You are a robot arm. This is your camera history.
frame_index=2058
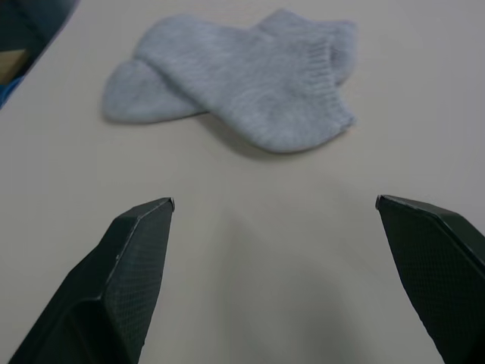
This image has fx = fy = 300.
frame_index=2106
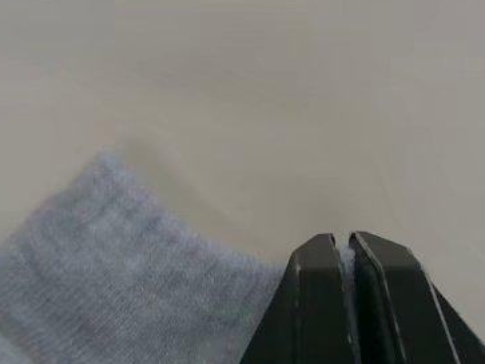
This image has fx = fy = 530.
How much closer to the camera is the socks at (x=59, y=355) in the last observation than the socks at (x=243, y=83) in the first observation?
11.2 cm
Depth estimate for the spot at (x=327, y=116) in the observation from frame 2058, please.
17.3 cm
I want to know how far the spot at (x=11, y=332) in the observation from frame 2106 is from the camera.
9.0 cm
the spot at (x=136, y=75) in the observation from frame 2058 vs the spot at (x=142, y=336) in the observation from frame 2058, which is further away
the spot at (x=136, y=75) in the observation from frame 2058
